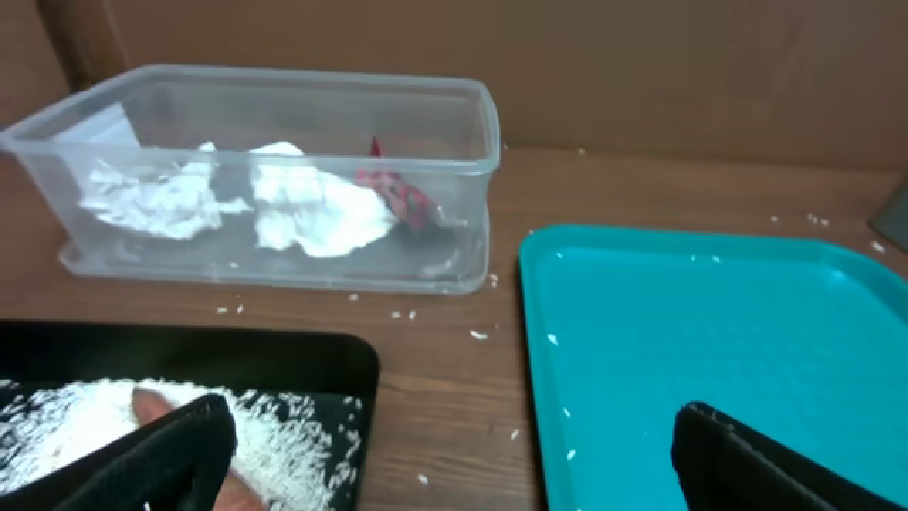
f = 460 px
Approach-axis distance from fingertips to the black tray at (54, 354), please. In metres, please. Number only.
0.130
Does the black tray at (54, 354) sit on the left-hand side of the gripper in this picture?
Yep.
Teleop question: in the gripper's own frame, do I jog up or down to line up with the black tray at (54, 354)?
down
